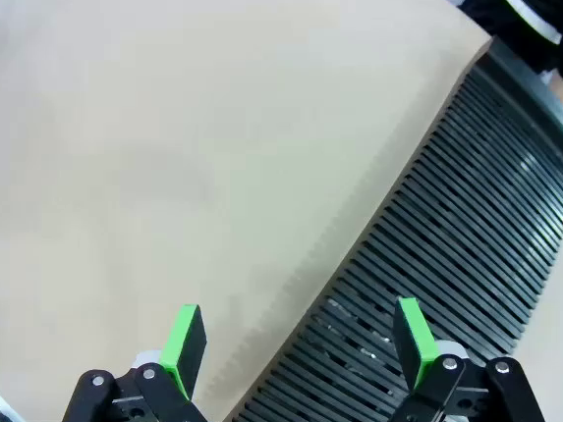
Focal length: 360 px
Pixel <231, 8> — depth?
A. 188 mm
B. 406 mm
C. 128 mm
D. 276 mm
D
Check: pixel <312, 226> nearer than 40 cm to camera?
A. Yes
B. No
A
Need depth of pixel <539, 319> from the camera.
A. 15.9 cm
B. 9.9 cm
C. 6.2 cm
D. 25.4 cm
D
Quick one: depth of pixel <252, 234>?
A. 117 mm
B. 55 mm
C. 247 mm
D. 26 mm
C
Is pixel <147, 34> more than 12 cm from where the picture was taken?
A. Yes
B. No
A
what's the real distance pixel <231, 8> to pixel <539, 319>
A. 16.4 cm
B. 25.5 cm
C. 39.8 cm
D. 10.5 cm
C
